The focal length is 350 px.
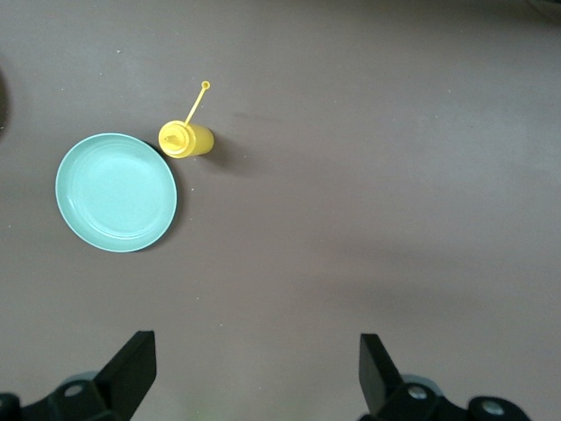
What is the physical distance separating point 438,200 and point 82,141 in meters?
0.605

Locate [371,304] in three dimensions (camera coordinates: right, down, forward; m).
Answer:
(0.168, 0.174, 0.643)

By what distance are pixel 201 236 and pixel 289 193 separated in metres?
0.172

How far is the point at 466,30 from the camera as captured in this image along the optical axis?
1.837 feet

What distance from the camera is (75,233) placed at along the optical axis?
61.4 cm

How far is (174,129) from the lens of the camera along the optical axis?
0.440 meters

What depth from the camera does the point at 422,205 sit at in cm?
61.0

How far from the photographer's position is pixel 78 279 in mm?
629

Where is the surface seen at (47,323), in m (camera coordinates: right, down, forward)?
(-0.433, 0.209, 0.643)

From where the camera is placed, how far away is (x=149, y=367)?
14.5 cm

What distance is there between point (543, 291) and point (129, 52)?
2.772 feet

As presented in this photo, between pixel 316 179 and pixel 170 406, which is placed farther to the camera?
pixel 170 406

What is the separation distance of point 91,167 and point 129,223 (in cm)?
11.0

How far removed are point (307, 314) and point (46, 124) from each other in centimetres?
55.5

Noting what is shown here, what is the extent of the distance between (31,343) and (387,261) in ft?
2.229

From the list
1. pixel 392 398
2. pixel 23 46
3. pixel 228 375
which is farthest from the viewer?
pixel 228 375

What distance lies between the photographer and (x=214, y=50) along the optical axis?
561 millimetres

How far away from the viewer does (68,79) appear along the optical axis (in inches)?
22.34

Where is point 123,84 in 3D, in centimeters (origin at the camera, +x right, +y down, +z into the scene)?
(-25.6, -20.6, 56.9)

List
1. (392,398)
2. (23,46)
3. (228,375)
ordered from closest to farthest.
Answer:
1. (392,398)
2. (23,46)
3. (228,375)

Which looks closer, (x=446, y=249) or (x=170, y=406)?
(x=446, y=249)

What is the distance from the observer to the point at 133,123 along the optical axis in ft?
1.904
